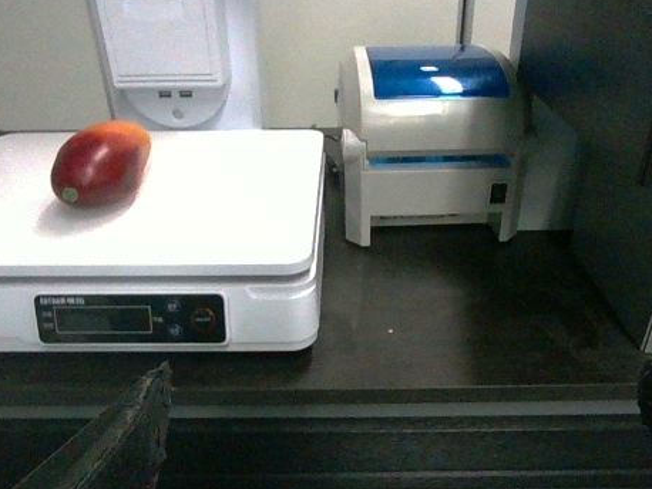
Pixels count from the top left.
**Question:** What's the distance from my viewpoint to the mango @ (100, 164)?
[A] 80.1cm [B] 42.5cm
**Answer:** B

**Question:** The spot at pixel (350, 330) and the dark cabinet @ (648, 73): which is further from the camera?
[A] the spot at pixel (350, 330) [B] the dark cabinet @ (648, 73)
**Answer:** A

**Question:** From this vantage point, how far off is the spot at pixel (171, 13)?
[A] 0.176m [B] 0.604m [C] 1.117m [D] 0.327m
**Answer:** B

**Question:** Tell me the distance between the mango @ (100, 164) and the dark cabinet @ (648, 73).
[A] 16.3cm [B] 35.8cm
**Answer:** B

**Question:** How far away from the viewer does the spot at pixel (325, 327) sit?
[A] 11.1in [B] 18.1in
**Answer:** B

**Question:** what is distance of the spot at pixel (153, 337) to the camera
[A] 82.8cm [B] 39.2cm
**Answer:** B

